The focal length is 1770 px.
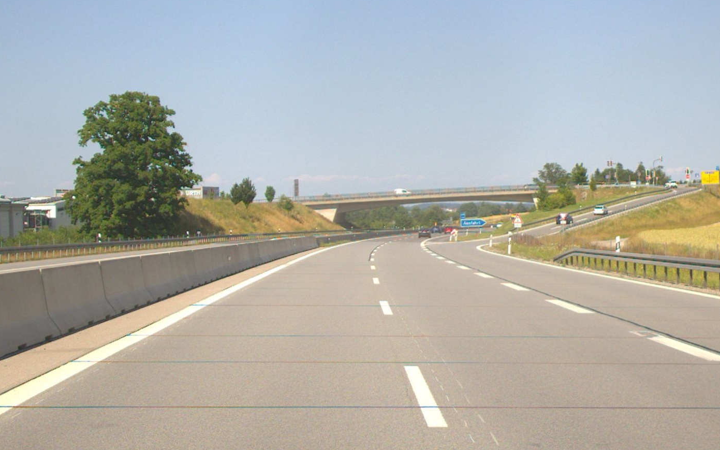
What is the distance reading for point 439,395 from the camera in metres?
16.0

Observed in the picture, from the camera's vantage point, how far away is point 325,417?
558 inches

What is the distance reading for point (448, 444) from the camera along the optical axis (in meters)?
12.4

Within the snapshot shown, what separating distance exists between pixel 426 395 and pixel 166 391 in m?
2.40

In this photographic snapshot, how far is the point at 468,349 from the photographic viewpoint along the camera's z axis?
72.3ft

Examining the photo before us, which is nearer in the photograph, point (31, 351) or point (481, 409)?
point (481, 409)

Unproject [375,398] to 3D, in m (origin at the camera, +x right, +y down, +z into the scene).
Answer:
(0.13, 1.53, 15.67)

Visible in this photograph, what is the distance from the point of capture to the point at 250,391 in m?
16.3

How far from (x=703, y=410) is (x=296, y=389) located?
386cm

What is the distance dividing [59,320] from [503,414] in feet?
39.0

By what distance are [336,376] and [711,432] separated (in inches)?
218

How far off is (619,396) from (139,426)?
482 centimetres

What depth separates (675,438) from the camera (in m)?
12.9

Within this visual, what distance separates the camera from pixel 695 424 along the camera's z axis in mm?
13831

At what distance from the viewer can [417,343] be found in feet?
75.9

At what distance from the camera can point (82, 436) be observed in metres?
12.9

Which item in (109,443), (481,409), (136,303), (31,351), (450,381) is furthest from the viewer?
(136,303)

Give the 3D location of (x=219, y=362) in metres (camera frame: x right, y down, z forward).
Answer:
(-1.55, 1.51, 19.65)

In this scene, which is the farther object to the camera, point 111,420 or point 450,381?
point 450,381

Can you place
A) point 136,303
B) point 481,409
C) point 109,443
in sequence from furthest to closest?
1. point 136,303
2. point 481,409
3. point 109,443

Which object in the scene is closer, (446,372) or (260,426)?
(260,426)

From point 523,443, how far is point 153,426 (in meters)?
2.97

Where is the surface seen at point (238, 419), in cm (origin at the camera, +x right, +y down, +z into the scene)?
(-95, 151, 1390)
